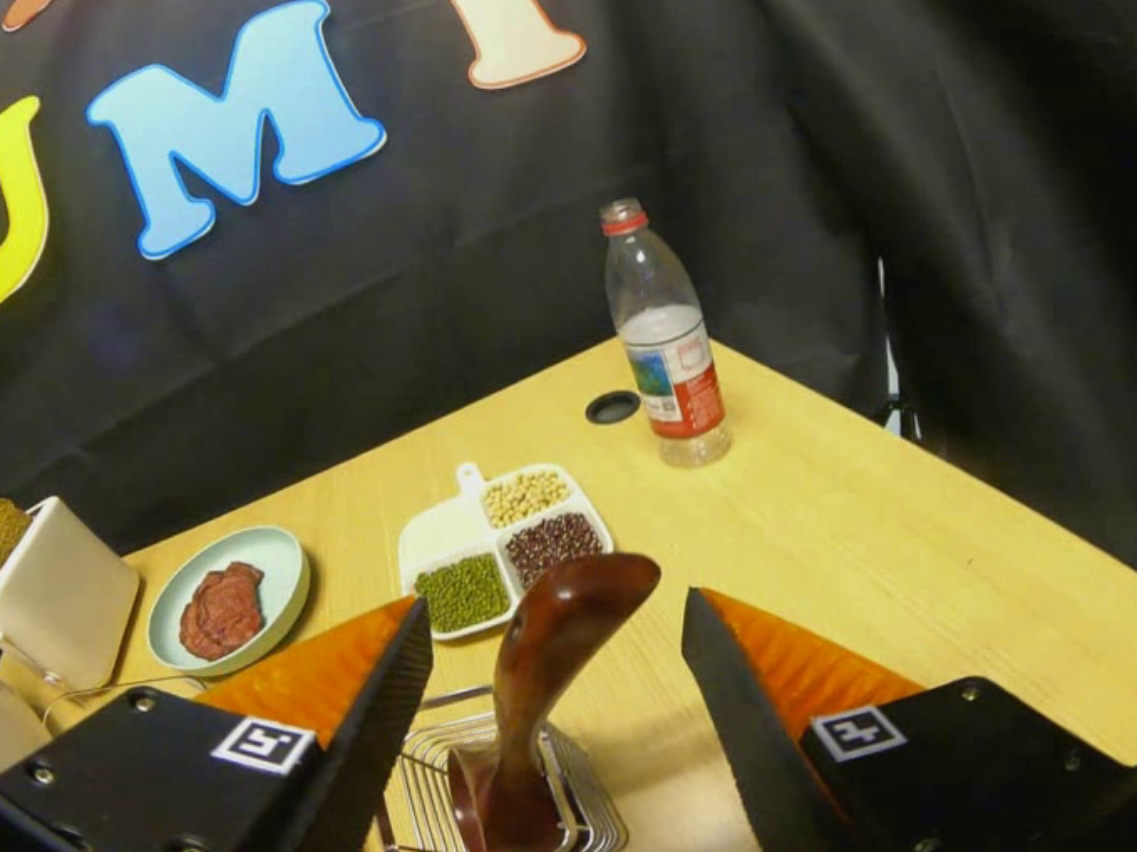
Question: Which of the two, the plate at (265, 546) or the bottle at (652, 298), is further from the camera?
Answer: plate

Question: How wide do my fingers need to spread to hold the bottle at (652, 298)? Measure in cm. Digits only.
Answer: 5.7

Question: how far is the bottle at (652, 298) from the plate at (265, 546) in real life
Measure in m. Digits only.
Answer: 0.450

